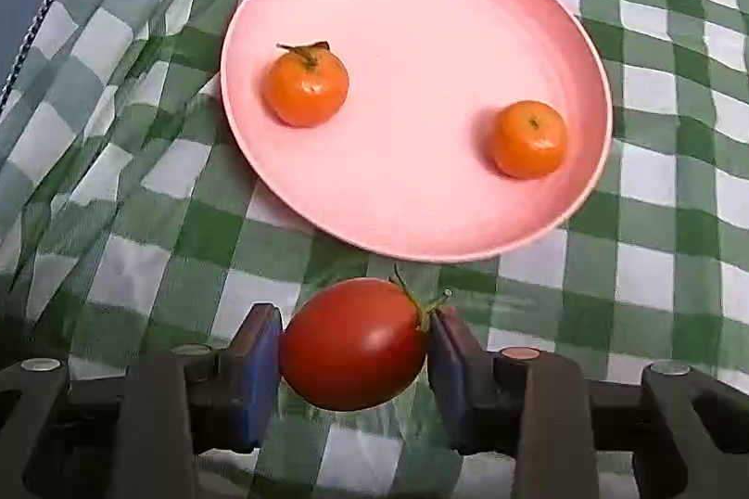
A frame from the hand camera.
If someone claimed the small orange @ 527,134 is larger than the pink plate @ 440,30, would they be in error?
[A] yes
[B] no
[A] yes
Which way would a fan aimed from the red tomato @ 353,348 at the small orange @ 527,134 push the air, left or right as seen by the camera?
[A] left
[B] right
[B] right
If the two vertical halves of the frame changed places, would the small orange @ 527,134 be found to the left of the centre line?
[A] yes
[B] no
[A] yes
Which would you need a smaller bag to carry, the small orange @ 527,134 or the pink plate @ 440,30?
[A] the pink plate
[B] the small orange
[B] the small orange
